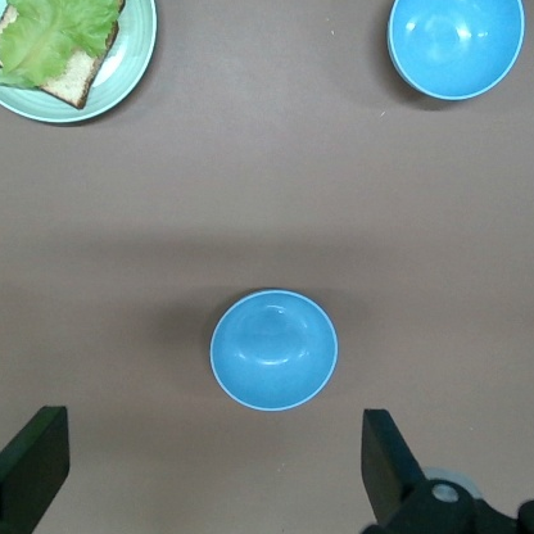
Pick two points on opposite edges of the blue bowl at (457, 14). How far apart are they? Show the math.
Real size ≈ 13.1 cm
Edge pixels: (393, 5), (520, 48)
Size in the image = √((520 − 393)² + (48 − 5)²) = 134 px
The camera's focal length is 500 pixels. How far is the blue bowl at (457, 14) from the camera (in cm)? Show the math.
Distance = focal length × real size ÷ size in the image = 500 × 13.1 ÷ 134 = 48.9 cm
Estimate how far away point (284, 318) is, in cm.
56.1
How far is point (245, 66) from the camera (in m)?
0.521
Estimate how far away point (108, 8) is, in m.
0.477
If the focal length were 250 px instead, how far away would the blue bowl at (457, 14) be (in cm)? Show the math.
Distance = focal length × real size ÷ size in the image = 250 × 13.1 ÷ 134 = 24.4 cm
